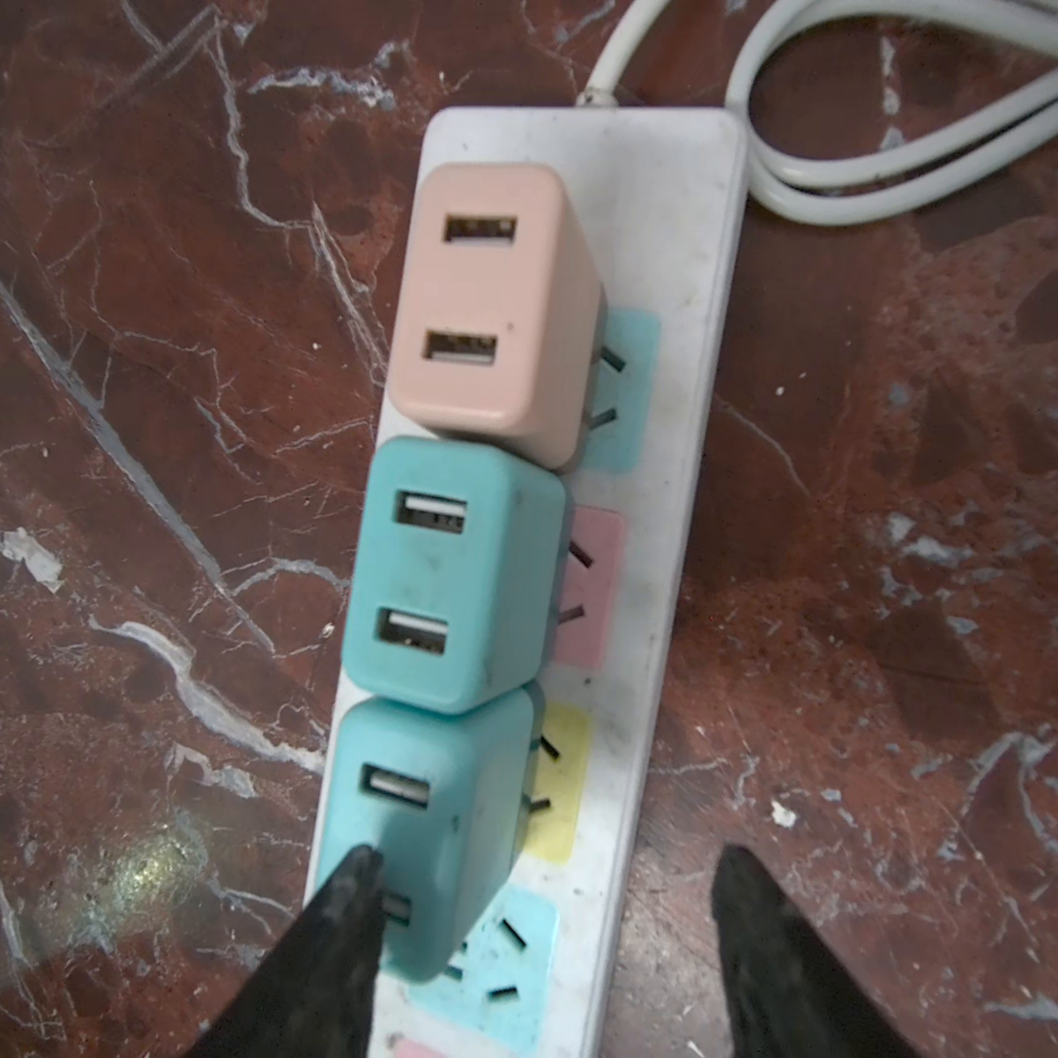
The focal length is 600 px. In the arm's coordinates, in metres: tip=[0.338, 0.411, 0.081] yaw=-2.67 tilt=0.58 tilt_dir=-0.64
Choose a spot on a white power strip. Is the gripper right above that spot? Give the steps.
White power strip: pixel (676, 210)
Going straight down, the gripper lands at: (588, 779)
Error right in the picture: about 0.022 m
Error up in the picture: about 0.118 m
Picture right, in the arm's axes = (cos(yaw), sin(yaw)) = (cos(-2.67), sin(-2.67)) = (-0.891, -0.454)
Picture up, in the arm's axes = (-sin(yaw), cos(yaw)) = (0.454, -0.891)
Move = error right * picture right + error up * picture up = 0.022 * (-0.891, -0.454) + 0.118 * (0.454, -0.891) = (0.034, -0.115) m
Target = tip + move = (0.338, 0.411) + (0.034, -0.115) = (0.372, 0.296) m
Length of the move = sqrt(0.034^2 + (-0.115)^2) = 0.120 m
Lined up (within 0.02 m)? 0.120 >= 0.02, so no
